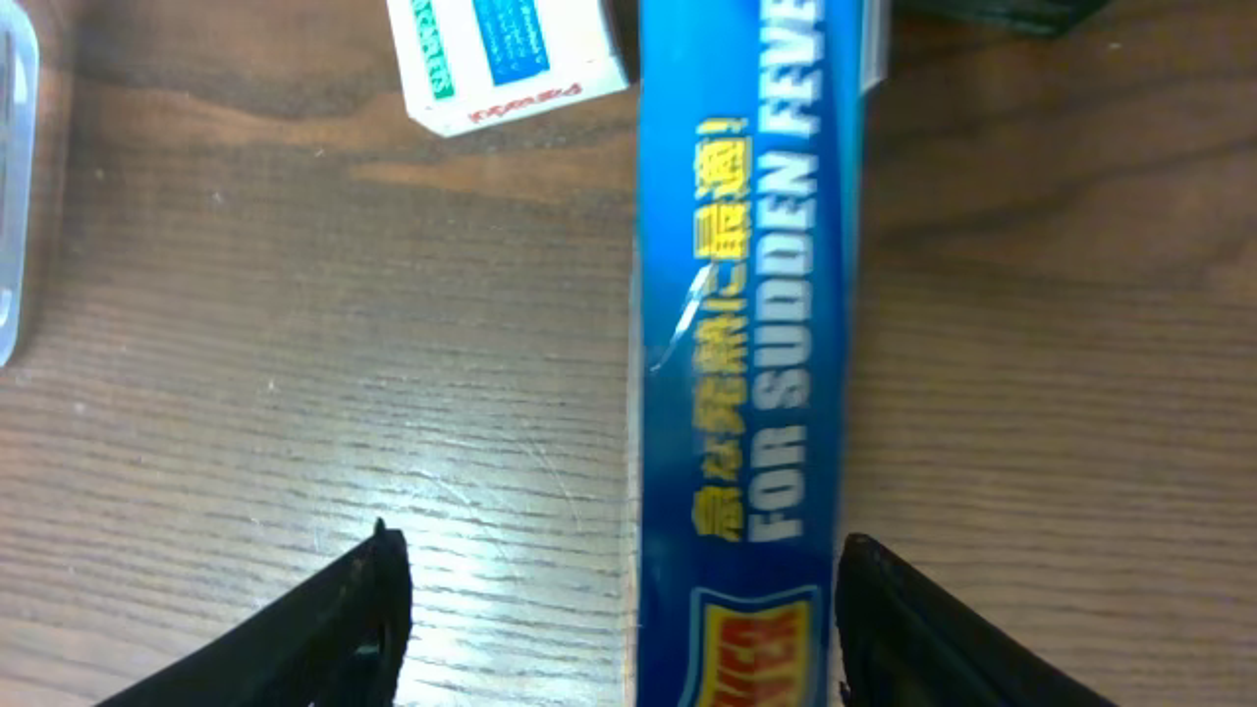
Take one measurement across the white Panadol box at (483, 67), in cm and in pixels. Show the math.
Physical size ≈ 5.1 cm
Edges: (401, 67), (621, 67)
Size in the image = 621 - 401 = 220 px
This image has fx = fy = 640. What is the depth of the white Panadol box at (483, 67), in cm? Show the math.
Depth = focal length * physical size / size in the image = 640 * 5.1 / 220 = 14.8 cm
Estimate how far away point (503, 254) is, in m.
0.174
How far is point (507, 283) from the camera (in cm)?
17.4
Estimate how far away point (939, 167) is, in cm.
16.1
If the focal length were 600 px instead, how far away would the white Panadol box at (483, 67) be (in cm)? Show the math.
Depth = focal length * physical size / size in the image = 600 * 5.1 / 220 = 13.9 cm
